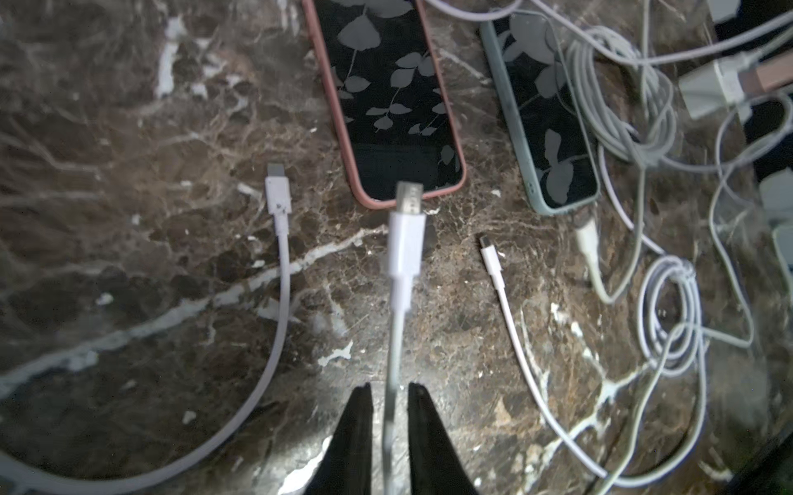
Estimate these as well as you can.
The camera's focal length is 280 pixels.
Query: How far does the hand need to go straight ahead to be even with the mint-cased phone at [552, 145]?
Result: 15.4cm
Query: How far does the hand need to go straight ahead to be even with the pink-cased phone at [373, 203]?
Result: 7.9cm
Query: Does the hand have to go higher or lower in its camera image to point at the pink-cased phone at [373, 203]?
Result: up
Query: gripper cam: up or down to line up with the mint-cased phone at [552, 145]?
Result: up
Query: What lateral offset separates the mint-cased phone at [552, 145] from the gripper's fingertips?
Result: right: 12.3cm
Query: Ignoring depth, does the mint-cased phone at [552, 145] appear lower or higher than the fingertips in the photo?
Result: higher
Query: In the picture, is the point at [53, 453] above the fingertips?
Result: no
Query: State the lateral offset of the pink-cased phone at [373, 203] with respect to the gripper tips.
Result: left: 0.9cm
